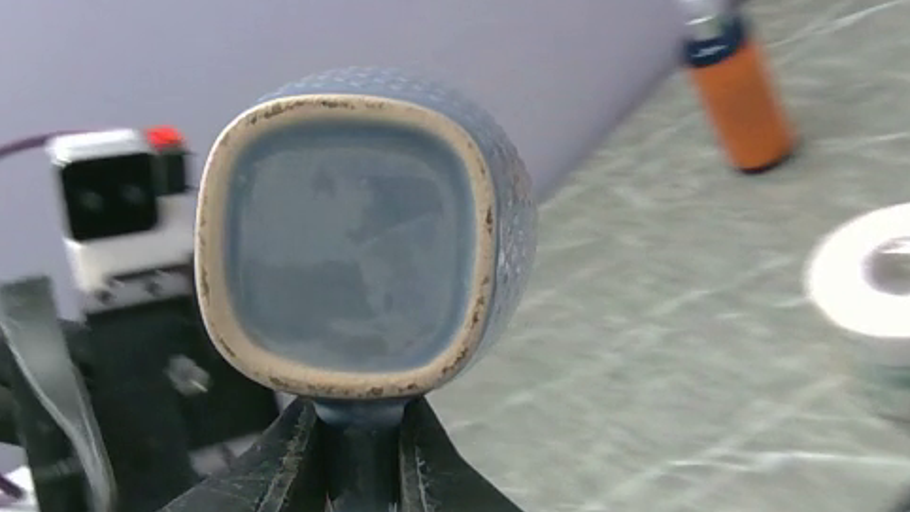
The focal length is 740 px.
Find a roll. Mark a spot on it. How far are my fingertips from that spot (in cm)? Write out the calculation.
Where the fingertips would meet: at (361, 409), depth ≈ 14.9 cm
Roll: at (892, 278), depth ≈ 42.6 cm
Ahead = object depth − fingertip depth = 42.6 − 14.9 = 27.7 cm
Right of the fingertips ≈ 29.8 cm
Down from the fingertips ≈ -4.1 cm
Distance = √(ahead² + right² + down²) = √(27.7² + 29.8² + (-4.1)²) = 40.9 cm
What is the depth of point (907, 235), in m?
0.436
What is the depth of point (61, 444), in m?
0.282
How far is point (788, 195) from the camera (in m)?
0.626
